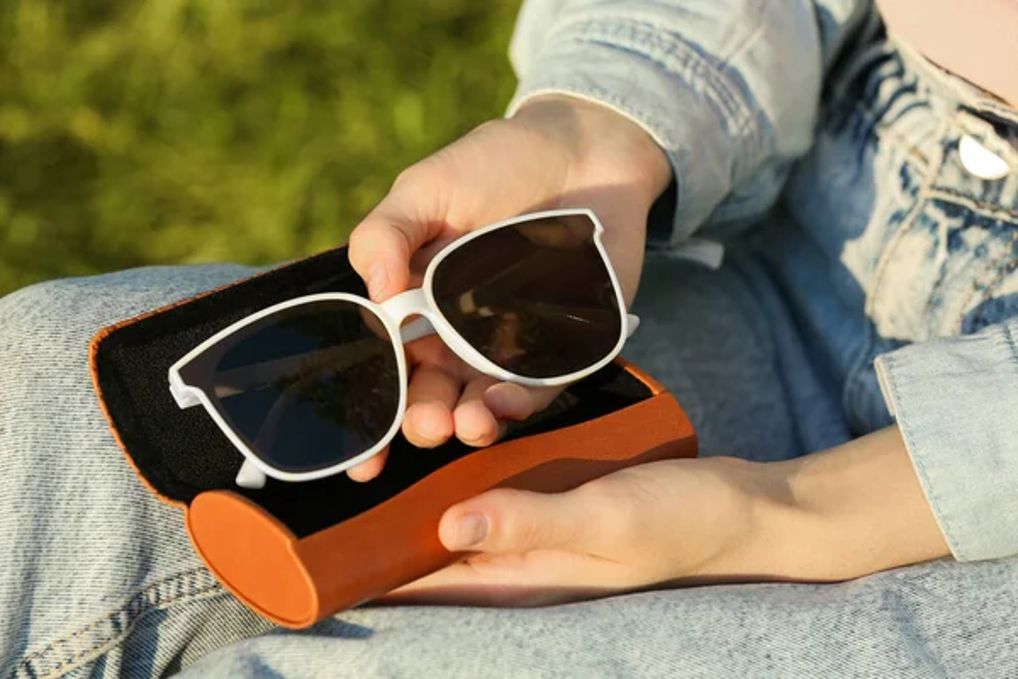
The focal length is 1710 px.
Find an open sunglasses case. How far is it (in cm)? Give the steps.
Pixel: (341, 513)
Edge pixels: (117, 442), (693, 452)
Span in the image = √((693 - 117)² + (452 - 442)²) = 576 px
Actual span ≈ 17.3 cm
Distance = focal length · actual span / span in the image = 1710 · 17.3 / 576 = 51.4 cm
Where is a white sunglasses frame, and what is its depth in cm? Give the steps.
Pixel: (399, 338)
Edge pixels: (182, 406), (613, 270)
Span in the image = √((613 - 182)² + (406 - 270)²) = 452 px
Actual span ≈ 14.4 cm
Distance = focal length · actual span / span in the image = 1710 · 14.4 / 452 = 54.5 cm
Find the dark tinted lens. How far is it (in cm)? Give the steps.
Pixel: (309, 386)
Edge pixels: (218, 408), (397, 365)
Span in the image = √((397 - 218)² + (408 - 365)²) = 184 px
Actual span ≈ 5.6 cm
Distance = focal length · actual span / span in the image = 1710 · 5.6 / 184 = 52.0 cm
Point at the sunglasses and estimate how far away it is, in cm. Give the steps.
Pixel: (360, 362)
Edge pixels: (180, 406), (611, 270)
Span in the image = √((611 - 180)² + (406 - 270)²) = 452 px
Actual span ≈ 14.2 cm
Distance = focal length · actual span / span in the image = 1710 · 14.2 / 452 = 53.7 cm
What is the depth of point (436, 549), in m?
0.498
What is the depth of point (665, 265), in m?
0.701
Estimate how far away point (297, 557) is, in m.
0.472
